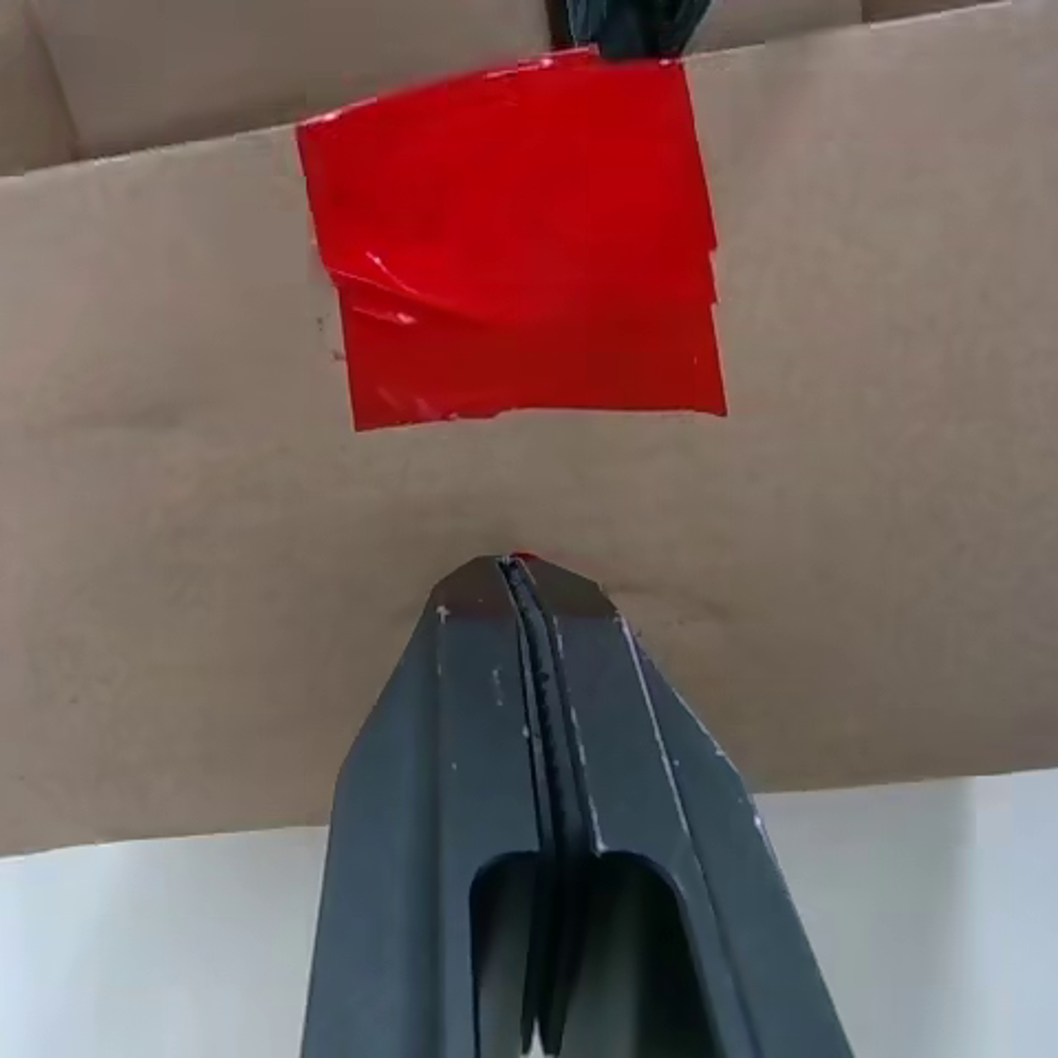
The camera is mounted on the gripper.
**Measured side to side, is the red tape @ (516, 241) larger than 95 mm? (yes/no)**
no

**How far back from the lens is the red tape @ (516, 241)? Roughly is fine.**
105 mm

